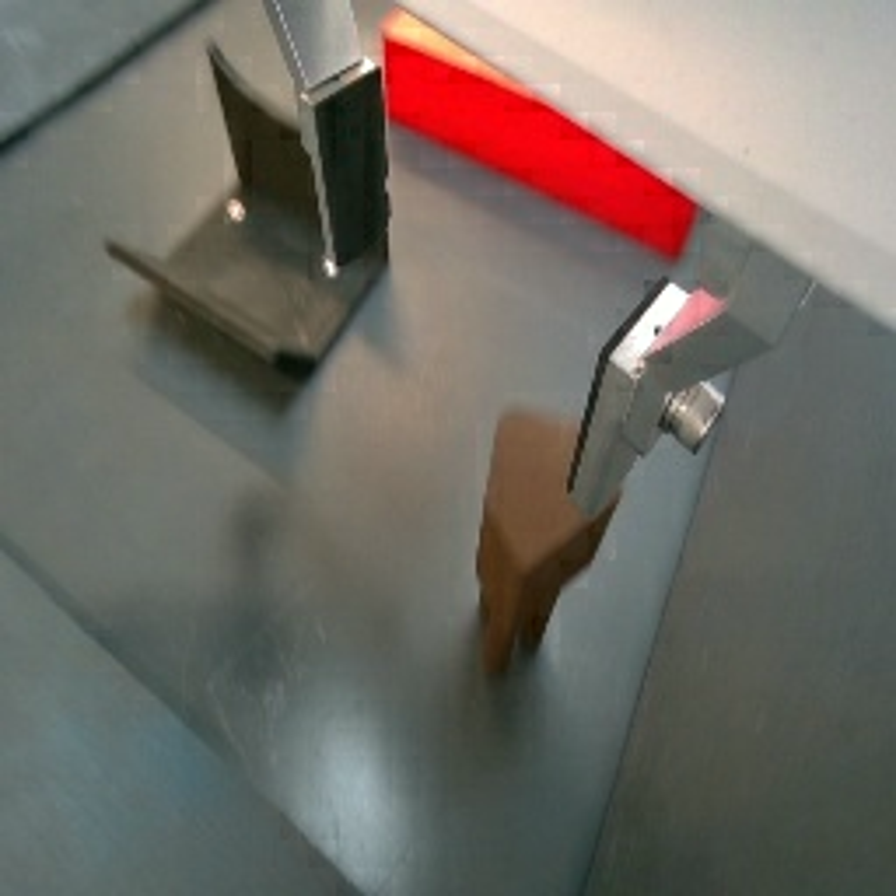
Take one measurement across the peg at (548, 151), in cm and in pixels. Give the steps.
Real size ≈ 22.5 cm
Edge pixels: (386, 59), (686, 231)
Size in pixels = √((686 - 386)² + (231 - 59)²) = 346 px
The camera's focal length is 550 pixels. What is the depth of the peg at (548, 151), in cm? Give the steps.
Distance from the camera = focal length × real size / size in pixels = 550 × 22.5 / 346 = 35.8 cm
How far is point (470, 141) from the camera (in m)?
0.39
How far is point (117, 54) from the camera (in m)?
0.44
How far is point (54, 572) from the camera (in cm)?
25.9
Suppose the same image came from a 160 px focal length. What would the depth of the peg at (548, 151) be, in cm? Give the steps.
Distance from the camera = focal length × real size / size in pixels = 160 × 22.5 / 346 = 10.4 cm
